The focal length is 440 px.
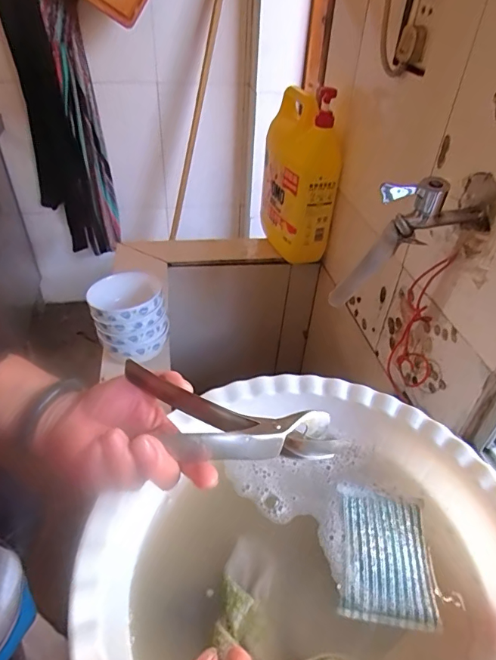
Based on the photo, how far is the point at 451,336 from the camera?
1.834 feet

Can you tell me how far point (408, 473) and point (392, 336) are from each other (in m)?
0.272

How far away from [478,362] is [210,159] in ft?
4.828

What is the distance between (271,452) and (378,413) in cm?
21.5

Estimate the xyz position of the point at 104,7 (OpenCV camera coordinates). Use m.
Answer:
(-0.412, -0.928, 1.265)

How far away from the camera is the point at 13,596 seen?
0.289m

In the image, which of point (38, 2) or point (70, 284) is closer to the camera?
point (38, 2)

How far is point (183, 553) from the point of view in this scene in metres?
0.473

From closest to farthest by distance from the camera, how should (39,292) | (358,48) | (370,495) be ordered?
(370,495) < (358,48) < (39,292)

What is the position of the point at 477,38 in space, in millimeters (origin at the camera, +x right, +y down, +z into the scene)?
(266, -339, 510)

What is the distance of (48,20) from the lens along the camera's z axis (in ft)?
4.263

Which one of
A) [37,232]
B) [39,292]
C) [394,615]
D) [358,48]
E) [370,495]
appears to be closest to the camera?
[394,615]

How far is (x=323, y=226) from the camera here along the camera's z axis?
2.913ft

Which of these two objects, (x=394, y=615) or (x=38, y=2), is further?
(x=38, y=2)

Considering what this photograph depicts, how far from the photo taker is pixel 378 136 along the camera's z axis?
0.754m

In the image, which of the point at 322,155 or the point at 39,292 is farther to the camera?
the point at 39,292

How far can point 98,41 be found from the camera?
156.5 cm

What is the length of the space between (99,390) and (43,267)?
1.678 metres

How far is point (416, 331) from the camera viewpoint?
63.0 cm

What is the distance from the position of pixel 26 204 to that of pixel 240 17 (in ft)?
3.235

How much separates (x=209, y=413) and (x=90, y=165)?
4.907ft

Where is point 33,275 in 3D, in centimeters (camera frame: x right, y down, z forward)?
(-89.9, -23.0, 184.4)

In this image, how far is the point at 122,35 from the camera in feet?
4.891
